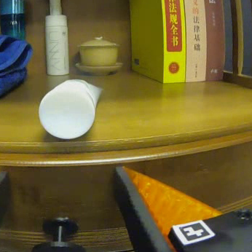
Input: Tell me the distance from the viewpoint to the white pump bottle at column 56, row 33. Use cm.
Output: Approximately 41.8 cm.
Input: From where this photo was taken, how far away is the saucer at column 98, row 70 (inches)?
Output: Approximately 17.0 in.
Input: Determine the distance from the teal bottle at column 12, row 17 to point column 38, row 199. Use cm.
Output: Approximately 40.4 cm.
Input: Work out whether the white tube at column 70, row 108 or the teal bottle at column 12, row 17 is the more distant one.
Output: The teal bottle.
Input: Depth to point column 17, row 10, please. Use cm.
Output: Approximately 37.4 cm.
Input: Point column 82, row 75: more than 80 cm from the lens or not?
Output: No.
